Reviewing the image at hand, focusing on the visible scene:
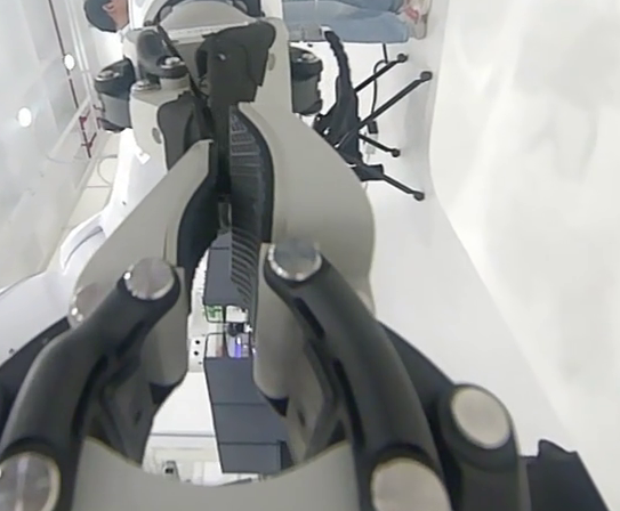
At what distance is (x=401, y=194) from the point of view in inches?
121.74

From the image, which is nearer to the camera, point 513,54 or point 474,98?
point 513,54

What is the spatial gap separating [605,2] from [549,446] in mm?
666

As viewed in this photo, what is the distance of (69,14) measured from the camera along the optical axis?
5.807 metres

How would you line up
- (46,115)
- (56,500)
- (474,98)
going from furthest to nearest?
(46,115) > (474,98) > (56,500)

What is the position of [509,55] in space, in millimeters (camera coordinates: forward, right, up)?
(327, 125, 129)

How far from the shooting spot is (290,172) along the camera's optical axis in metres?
0.099

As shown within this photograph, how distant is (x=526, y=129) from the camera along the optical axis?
12.55 inches

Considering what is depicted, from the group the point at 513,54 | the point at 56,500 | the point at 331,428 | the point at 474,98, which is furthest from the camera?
the point at 474,98

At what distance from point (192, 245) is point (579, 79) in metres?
0.243

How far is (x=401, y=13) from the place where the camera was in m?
2.419

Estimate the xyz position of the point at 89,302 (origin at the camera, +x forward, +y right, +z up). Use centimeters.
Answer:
(8.6, -3.8, -0.8)

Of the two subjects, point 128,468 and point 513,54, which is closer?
point 128,468

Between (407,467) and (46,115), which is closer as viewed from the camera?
(407,467)

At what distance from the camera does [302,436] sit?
94 mm

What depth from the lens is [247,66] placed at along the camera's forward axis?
0.132m

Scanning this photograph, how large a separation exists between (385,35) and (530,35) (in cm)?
230.8

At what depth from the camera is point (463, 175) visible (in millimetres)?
416

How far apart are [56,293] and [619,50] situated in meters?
0.456

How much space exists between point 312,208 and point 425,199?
8.726ft

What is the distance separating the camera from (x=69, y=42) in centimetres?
598.9

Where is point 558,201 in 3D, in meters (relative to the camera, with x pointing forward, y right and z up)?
(0.300, 0.130, 0.034)

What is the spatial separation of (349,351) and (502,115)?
312 mm
